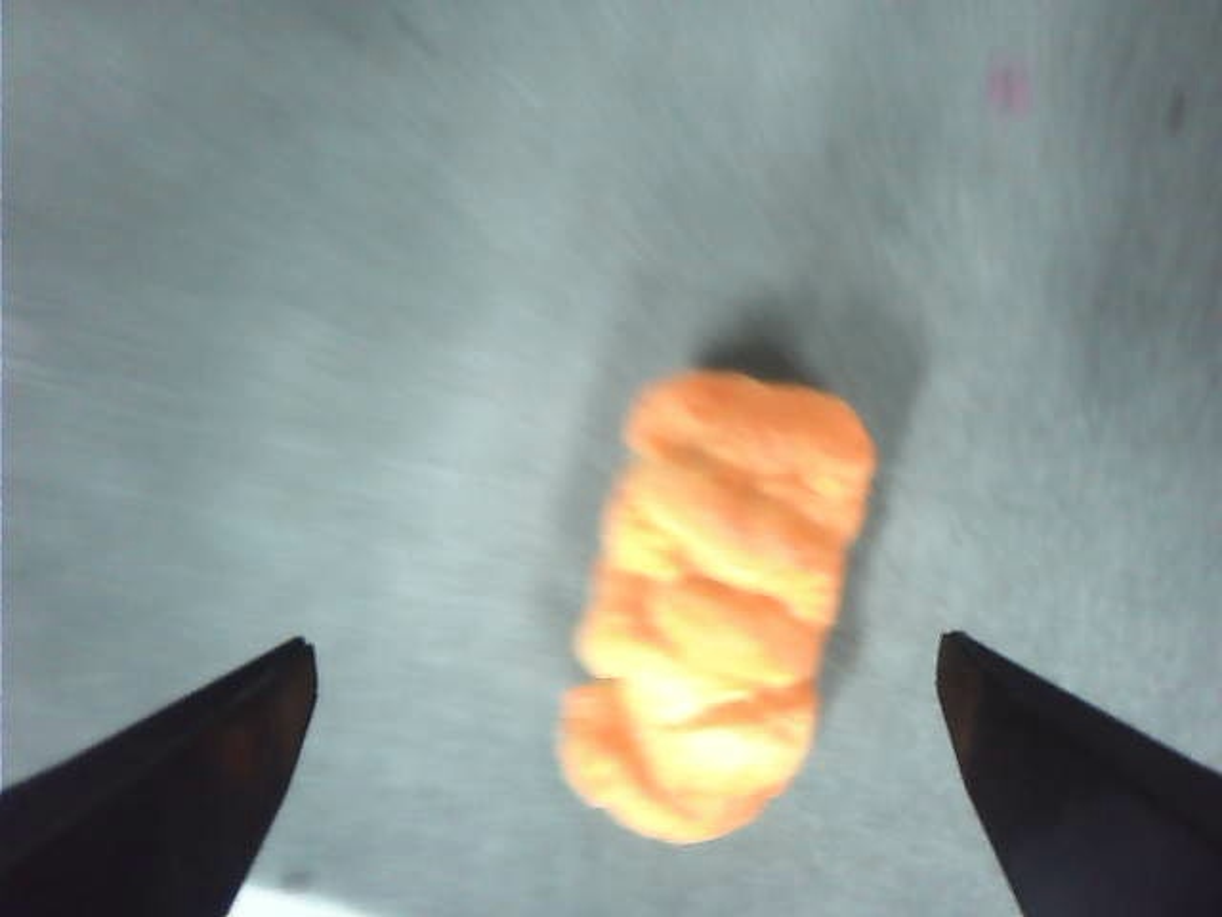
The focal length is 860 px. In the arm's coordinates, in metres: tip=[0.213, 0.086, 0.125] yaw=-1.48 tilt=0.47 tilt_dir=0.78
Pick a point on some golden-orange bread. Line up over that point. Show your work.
Golden-orange bread: at (732, 520)
Spot straight below the gripper: (724, 587)
Offset right in the picture ≈ 0.002 m
Offset up in the picture ≈ 0.015 m
Picture right, in the arm's axes = (cos(yaw), sin(yaw)) = (cos(-1.48), sin(-1.48)) = (0.091, -0.996)
Picture up, in the arm's axes = (-sin(yaw), cos(yaw)) = (0.996, 0.091)
Move = offset right * picture right + offset up * picture up = 0.002 * (0.091, -0.996) + 0.015 * (0.996, 0.091) = (0.015, -0.001) m
Target = tip + move = (0.213, 0.086) + (0.015, -0.001) = (0.228, 0.085) m
Distance to move = sqrt(0.015^2 + (-0.001)^2) = 0.015 m
Lined up before the move (within 0.02 m)? 0.015 < 0.02, so yes
